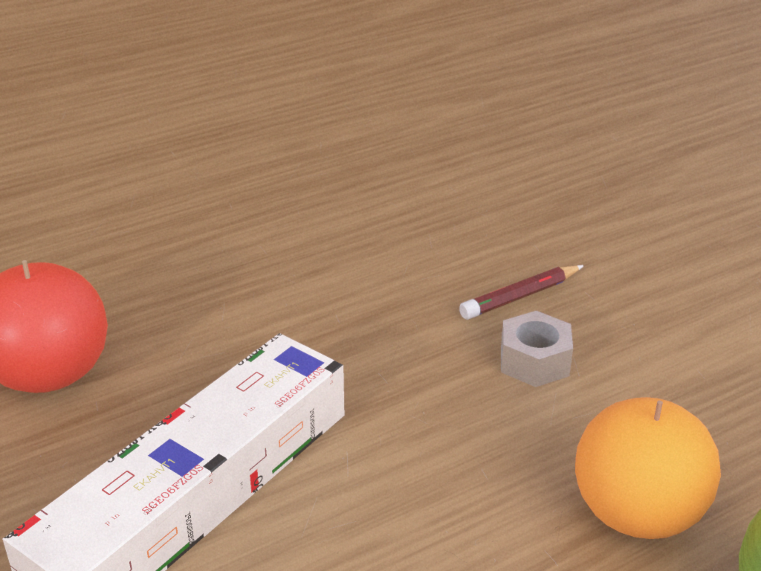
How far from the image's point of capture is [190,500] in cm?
50.5

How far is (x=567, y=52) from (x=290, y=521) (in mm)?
592

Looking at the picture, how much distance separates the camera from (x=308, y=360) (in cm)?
57.6

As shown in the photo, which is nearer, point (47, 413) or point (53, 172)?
point (47, 413)

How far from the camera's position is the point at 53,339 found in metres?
0.572

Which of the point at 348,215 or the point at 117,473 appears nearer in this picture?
the point at 117,473

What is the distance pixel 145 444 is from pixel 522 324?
0.743ft

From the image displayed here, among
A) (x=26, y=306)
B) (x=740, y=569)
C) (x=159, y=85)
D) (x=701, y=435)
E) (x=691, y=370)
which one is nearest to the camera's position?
(x=740, y=569)

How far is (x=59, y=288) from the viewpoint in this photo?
0.581 metres

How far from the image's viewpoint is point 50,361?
57.5 centimetres

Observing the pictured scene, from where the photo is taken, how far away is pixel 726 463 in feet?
1.862

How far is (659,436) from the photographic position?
1.629 feet

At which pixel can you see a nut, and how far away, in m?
(533, 359), 0.605 m

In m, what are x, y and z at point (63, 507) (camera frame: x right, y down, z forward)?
(-0.141, 0.099, 0.492)

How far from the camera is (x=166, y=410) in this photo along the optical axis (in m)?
0.598

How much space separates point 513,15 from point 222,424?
645mm

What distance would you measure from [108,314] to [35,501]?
0.499ft

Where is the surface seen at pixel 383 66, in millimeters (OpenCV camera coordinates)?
(2, -190, 958)
